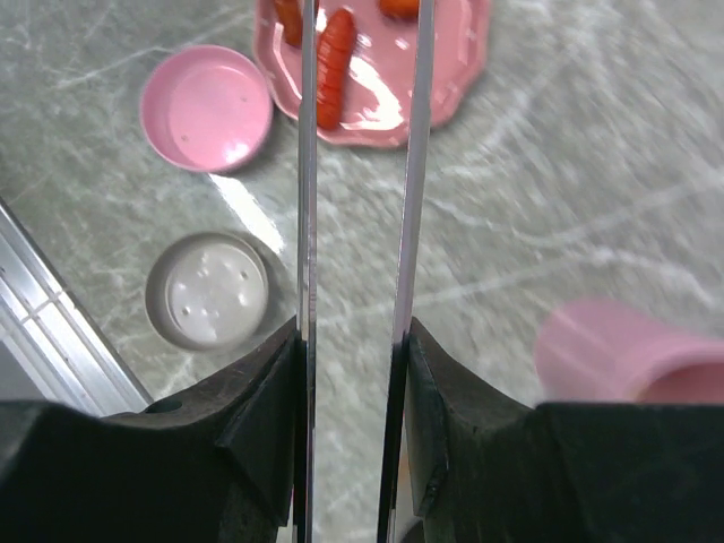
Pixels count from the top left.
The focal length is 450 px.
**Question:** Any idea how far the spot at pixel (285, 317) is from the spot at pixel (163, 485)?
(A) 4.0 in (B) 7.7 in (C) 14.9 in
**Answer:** (C)

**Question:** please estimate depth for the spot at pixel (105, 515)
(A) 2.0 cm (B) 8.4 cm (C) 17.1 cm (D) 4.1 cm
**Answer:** (D)

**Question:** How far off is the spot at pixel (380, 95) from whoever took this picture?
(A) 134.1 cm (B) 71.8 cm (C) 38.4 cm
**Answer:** (C)

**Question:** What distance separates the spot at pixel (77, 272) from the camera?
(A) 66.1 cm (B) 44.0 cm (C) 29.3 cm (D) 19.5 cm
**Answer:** (B)

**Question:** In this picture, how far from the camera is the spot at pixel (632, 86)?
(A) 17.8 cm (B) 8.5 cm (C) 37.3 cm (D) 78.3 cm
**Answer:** (C)

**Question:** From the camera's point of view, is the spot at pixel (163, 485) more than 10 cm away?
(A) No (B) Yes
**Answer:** (A)

